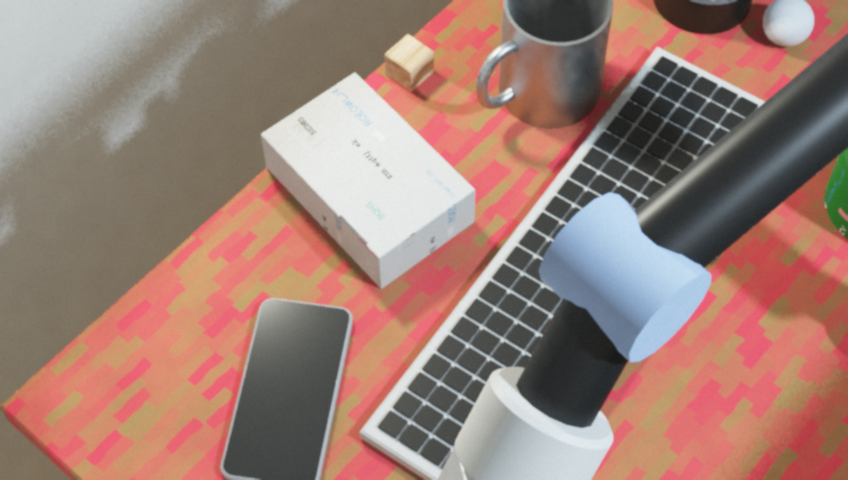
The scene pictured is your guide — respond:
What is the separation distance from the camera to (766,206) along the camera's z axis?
66.1 cm

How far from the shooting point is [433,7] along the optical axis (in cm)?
203.7

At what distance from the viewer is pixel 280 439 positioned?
3.531 ft

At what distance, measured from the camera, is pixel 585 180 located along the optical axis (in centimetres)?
118.1

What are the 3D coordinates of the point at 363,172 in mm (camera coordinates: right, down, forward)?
(-47, -53, 1150)

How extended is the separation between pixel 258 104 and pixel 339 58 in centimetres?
15.0

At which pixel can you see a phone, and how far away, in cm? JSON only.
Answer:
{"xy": [287, 392], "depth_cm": 109.6}

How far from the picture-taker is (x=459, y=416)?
3.527 feet

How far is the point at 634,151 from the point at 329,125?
24.9 cm

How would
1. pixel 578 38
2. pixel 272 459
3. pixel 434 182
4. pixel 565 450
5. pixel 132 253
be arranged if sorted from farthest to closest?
1. pixel 132 253
2. pixel 578 38
3. pixel 434 182
4. pixel 272 459
5. pixel 565 450

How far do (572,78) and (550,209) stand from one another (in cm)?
10.6

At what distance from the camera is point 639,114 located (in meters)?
1.215

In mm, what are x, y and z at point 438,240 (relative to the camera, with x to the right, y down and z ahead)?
(11, 0, 1159)

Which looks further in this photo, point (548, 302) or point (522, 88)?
point (522, 88)

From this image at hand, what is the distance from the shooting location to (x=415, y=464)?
1059 mm

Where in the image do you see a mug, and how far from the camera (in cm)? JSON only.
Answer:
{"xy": [547, 68], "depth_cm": 116.0}

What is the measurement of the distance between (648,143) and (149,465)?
0.474m

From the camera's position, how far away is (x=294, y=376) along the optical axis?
110.3cm

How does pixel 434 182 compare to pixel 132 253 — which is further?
pixel 132 253
